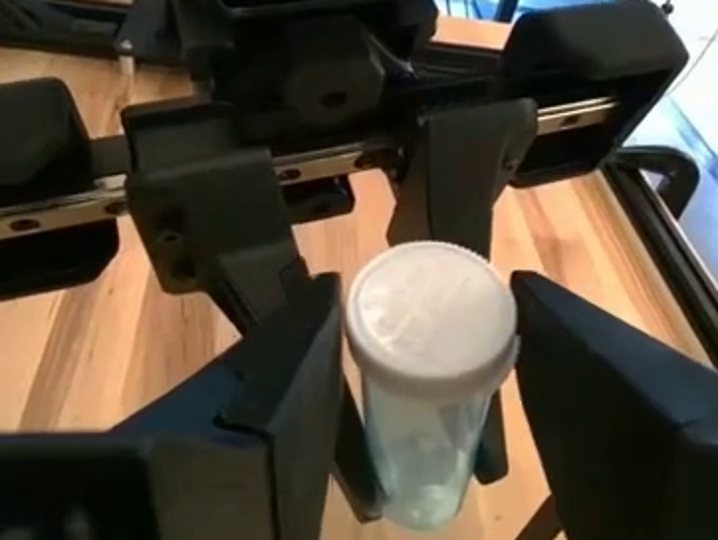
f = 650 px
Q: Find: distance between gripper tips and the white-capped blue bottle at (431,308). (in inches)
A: 0.5 in
